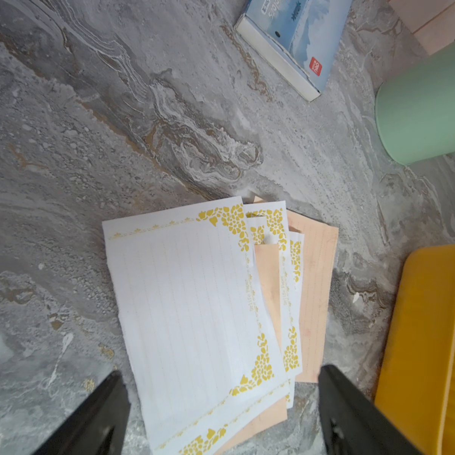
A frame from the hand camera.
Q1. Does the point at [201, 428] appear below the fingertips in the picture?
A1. yes

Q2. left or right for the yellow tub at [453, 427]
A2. right

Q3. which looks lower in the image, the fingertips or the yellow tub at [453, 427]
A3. the yellow tub at [453, 427]

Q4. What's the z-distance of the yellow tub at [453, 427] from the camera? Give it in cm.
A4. 30

